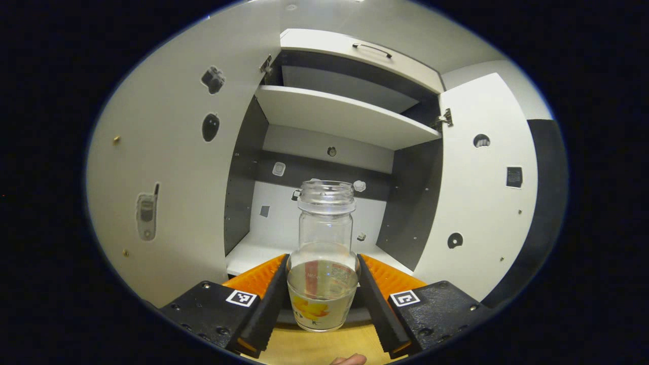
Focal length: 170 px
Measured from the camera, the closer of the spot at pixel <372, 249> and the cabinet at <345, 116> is the cabinet at <345, 116>.
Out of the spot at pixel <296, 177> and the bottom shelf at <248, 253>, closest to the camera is the bottom shelf at <248, 253>.
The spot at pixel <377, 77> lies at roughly 0.339 m from the camera.
